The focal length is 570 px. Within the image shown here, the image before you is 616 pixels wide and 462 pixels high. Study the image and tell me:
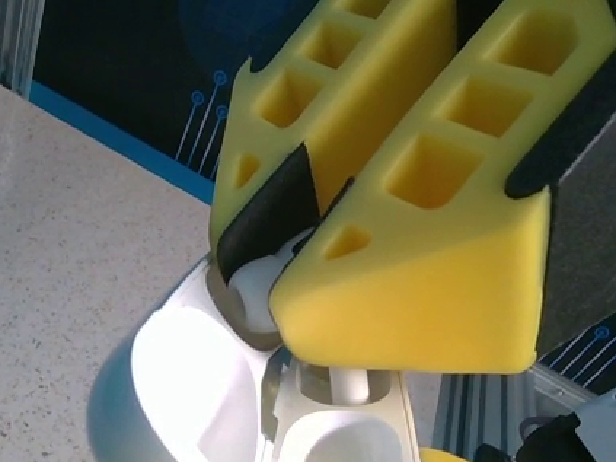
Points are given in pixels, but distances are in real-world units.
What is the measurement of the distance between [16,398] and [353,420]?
0.418 m

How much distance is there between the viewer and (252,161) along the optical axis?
0.094 metres

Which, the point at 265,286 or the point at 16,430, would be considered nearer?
the point at 265,286

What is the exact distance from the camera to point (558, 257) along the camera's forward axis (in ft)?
0.239

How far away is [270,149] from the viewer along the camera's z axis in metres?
0.091

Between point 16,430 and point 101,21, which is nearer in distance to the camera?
point 16,430

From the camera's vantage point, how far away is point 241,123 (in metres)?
0.098

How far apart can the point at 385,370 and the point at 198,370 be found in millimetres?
34

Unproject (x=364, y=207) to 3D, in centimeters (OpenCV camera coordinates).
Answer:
(0.8, -0.3, 7.7)

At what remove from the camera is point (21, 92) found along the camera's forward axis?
2.630 ft

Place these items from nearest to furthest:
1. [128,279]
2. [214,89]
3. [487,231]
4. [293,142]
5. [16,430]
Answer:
1. [487,231]
2. [293,142]
3. [16,430]
4. [128,279]
5. [214,89]

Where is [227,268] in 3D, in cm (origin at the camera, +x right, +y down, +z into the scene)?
(-1.2, 0.6, 8.8)

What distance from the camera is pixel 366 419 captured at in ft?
0.255

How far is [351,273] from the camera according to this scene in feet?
0.240

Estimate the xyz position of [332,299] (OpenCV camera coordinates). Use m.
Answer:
(0.003, 0.009, 0.075)

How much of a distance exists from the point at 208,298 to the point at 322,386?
0.024 m

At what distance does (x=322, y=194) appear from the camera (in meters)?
0.096

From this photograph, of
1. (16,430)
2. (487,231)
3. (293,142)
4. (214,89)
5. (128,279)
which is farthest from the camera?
(214,89)

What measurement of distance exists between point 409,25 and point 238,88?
32 millimetres

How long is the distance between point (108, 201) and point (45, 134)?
0.136 meters

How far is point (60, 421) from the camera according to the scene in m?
0.416

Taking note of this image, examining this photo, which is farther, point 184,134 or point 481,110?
point 184,134
